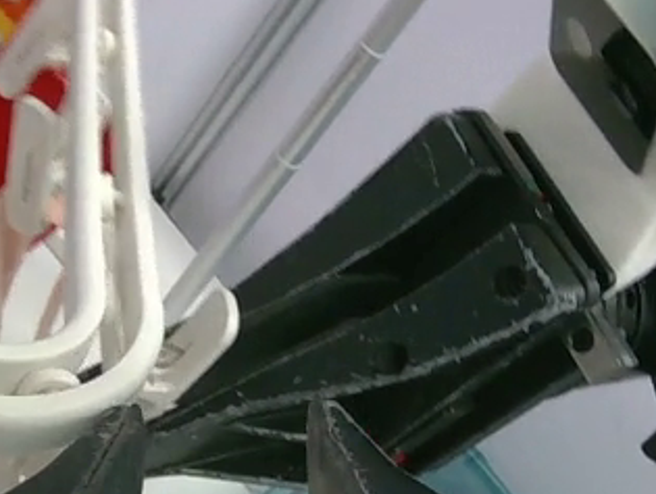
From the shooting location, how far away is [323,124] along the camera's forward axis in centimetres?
60.2

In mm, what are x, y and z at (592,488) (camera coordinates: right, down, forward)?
(254, 235, 810)

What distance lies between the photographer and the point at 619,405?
31.07 inches

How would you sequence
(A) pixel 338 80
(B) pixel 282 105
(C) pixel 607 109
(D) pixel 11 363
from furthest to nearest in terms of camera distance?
(B) pixel 282 105 → (A) pixel 338 80 → (C) pixel 607 109 → (D) pixel 11 363

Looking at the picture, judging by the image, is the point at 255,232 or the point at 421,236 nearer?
the point at 421,236

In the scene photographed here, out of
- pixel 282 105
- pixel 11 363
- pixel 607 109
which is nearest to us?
pixel 11 363

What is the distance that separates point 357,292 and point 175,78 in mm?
684

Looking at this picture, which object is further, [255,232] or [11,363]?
[255,232]

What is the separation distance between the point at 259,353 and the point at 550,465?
68.6 cm

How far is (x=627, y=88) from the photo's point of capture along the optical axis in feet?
0.60

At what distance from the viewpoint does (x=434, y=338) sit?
0.20 m

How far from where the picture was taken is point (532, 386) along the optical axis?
0.22 m

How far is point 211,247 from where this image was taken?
681mm

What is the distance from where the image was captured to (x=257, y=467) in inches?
9.01

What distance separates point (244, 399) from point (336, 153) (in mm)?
706

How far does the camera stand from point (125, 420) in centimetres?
12.7

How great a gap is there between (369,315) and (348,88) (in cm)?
38.6

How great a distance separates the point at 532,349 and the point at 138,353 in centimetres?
10.7

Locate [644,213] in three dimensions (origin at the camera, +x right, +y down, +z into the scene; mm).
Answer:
(70, -7, 195)

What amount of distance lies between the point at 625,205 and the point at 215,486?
57.2cm

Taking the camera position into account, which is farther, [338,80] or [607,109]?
[338,80]

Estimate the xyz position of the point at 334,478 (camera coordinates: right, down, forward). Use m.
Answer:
(0.001, 0.031, 0.107)

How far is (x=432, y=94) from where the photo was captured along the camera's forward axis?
0.83 meters
